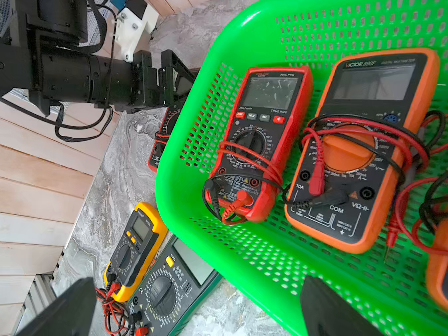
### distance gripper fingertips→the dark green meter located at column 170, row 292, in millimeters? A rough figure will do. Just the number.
229

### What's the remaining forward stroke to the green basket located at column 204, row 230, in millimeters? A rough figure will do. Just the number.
110

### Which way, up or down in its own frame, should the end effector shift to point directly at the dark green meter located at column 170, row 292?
down

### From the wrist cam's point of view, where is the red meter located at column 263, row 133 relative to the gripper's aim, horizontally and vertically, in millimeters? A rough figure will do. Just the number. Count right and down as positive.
(+68, -6)

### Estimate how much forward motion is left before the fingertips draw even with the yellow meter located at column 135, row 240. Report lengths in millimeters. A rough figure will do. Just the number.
208

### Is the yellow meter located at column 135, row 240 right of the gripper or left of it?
left

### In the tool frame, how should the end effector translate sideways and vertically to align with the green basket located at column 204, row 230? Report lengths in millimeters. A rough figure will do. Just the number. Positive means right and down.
(+3, +67)

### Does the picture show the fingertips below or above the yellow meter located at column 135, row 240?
below

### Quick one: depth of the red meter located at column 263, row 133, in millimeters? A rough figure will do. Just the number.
248

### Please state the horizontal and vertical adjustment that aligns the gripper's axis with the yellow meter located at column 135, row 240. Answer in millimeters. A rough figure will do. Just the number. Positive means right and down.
(-106, +176)

